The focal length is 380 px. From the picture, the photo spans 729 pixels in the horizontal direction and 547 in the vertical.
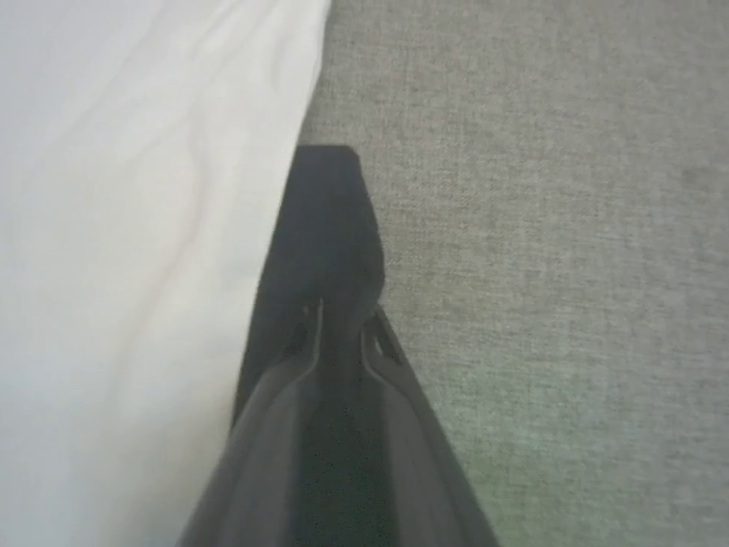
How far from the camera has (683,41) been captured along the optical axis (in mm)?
128

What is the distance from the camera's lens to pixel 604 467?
99mm

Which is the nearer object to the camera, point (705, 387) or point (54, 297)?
point (54, 297)

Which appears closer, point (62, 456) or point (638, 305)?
point (62, 456)

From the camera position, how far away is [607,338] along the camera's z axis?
0.10 metres

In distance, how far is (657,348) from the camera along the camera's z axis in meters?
0.11

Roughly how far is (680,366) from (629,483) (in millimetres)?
34

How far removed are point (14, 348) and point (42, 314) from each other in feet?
0.04

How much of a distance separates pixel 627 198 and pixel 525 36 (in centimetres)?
5.9

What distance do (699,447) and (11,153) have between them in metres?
0.20

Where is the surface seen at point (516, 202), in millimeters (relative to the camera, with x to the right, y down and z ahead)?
(42, -20, 108)

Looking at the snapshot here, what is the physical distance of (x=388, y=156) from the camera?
10.6cm

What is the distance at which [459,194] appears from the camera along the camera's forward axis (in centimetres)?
10.7

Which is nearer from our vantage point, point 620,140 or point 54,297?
point 54,297

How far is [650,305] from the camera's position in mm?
108

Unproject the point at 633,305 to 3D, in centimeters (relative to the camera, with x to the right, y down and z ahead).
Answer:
(7.2, 0.8, 10.7)

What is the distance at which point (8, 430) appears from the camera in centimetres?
8.0
